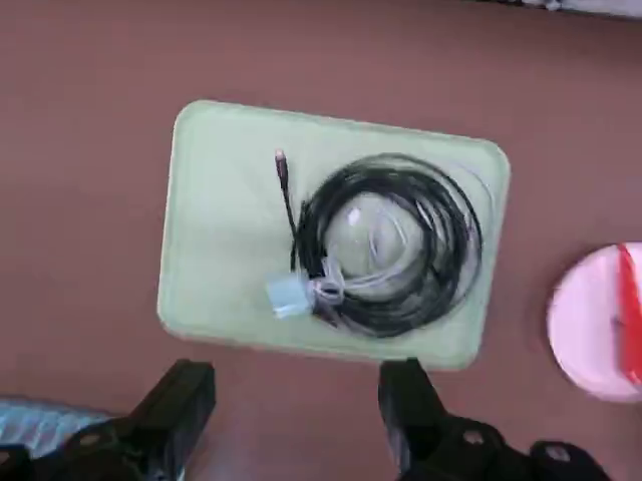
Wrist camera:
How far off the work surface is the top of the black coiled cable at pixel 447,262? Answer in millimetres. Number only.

21

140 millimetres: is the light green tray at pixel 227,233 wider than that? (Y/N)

Y

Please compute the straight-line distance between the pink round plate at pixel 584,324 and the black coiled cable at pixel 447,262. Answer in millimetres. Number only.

189

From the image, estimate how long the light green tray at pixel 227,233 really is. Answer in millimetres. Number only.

384

